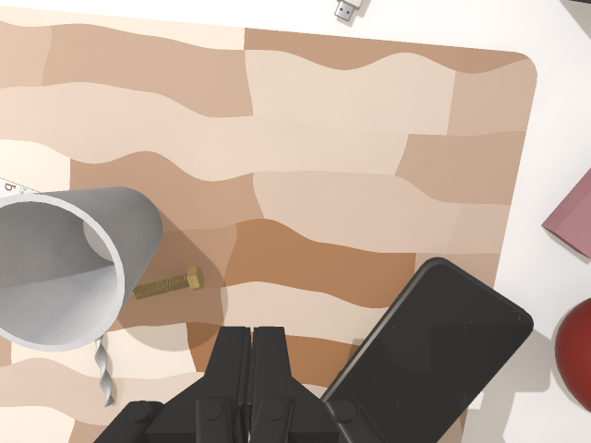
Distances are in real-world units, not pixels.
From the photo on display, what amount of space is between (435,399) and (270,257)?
13.0 centimetres

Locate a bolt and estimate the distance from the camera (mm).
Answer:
(172, 284), 248 mm

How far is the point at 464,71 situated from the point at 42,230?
225 mm

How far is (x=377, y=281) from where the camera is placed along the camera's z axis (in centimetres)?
25.4

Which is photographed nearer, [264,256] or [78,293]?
[78,293]

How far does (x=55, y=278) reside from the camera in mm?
218

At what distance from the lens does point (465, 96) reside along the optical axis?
8.99 inches

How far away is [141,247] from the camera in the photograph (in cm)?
20.2

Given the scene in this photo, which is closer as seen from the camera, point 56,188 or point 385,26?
point 385,26

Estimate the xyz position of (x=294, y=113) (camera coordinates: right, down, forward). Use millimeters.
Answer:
(-1, -57, 233)

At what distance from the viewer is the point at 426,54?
0.735 feet

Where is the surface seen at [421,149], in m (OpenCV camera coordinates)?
(0.067, -0.038, 0.235)

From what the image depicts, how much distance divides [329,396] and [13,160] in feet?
0.738

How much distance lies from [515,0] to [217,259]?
0.206 meters

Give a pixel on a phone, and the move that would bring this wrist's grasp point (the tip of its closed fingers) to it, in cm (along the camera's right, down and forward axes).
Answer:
(431,353), offset (9.0, 4.1, 13.3)

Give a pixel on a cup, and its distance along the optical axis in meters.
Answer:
(71, 262), 0.232 meters

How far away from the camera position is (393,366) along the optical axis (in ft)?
0.845

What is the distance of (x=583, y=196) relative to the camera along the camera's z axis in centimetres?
22.9

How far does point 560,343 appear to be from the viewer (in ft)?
0.762

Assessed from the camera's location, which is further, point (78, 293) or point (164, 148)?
point (164, 148)
